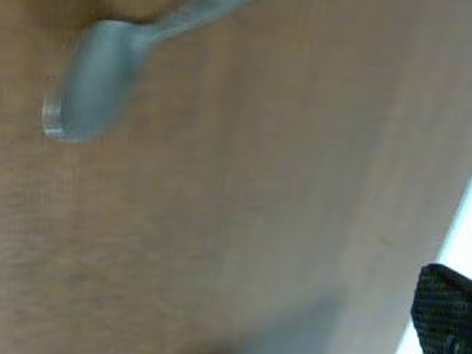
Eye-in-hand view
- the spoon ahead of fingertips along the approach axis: 7 cm
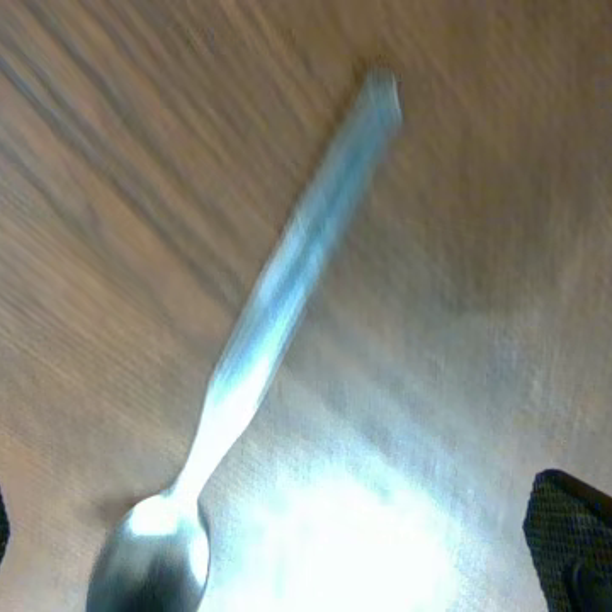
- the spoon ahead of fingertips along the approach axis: 2 cm
